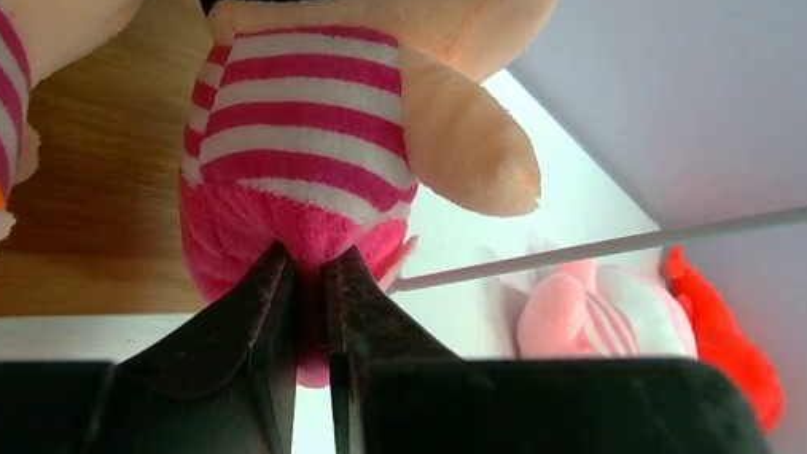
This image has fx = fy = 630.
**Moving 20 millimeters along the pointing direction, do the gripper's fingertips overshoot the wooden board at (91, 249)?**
no

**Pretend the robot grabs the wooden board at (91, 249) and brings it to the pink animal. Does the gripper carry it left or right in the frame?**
right

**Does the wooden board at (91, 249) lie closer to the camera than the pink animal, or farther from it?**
closer

